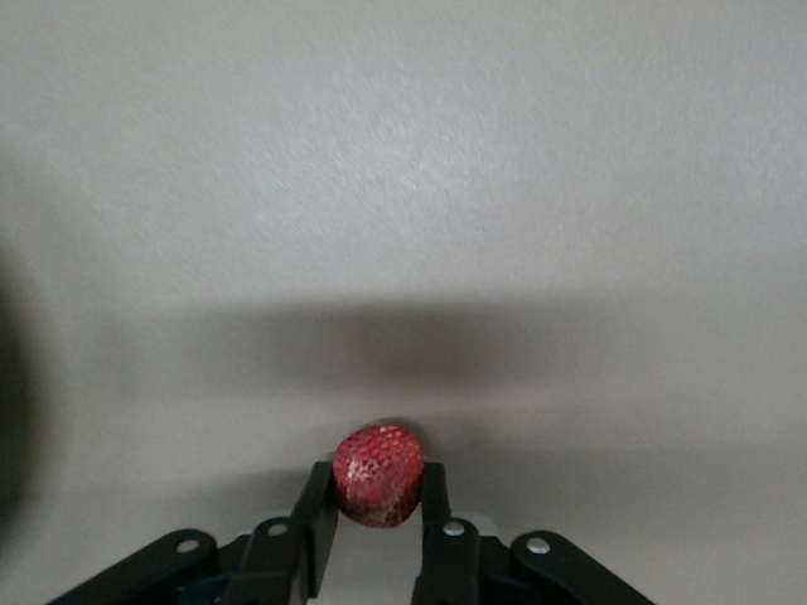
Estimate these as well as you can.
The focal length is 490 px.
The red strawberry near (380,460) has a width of 2.6 cm.
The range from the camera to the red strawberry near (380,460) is 14.8 cm.
